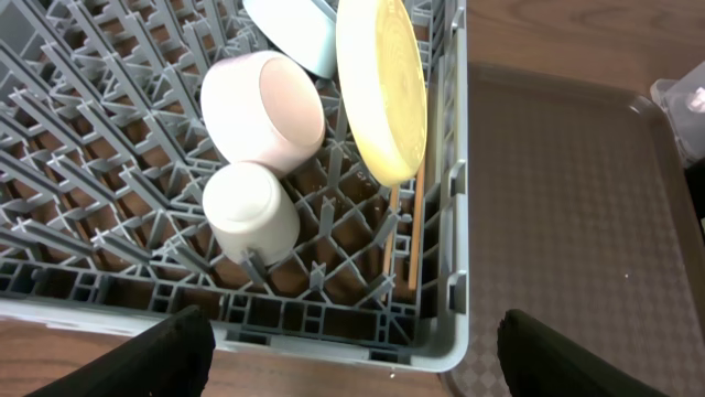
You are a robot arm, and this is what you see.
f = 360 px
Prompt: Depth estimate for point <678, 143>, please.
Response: Depth: 18.1 inches.

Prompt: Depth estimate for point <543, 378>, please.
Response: Depth: 3.0 inches.

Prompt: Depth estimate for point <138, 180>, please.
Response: Depth: 11.2 inches.

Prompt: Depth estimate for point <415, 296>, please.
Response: Depth: 13.5 inches.

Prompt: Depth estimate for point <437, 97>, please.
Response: Depth: 15.5 inches.

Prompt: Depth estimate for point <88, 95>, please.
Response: Depth: 14.3 inches.

